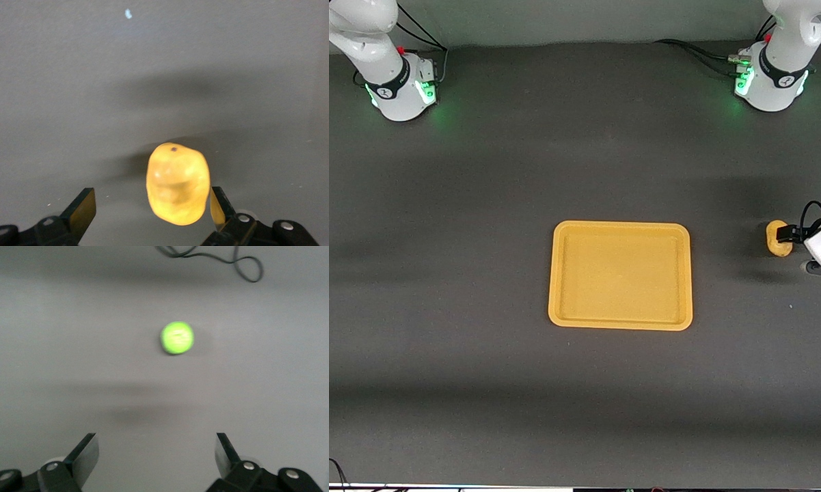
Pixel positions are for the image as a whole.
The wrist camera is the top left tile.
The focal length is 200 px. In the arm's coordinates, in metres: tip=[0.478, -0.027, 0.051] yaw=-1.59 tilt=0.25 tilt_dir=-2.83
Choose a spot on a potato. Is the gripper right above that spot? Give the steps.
Potato: at (177, 183)
Spot straight below the gripper: (153, 194)
Offset right in the picture ≈ 0.021 m
Offset up in the picture ≈ 0.014 m
Picture right, in the arm's axes = (cos(yaw), sin(yaw)) = (cos(-1.59), sin(-1.59)) = (-0.019, -1.000)
Picture up, in the arm's axes = (-sin(yaw), cos(yaw)) = (1.000, -0.019)
Move = offset right × picture right + offset up × picture up = 0.021 × (-0.019, -1.000) + 0.014 × (1.000, -0.019) = (0.014, -0.021) m
New position = tip + move = (0.478, -0.027) + (0.014, -0.021) = (0.492, -0.048) m
Length of the move = √(0.014² + (-0.021)²) = 0.025 m
Lined up (within 0.02 m)? 0.025 ≥ 0.02, so no
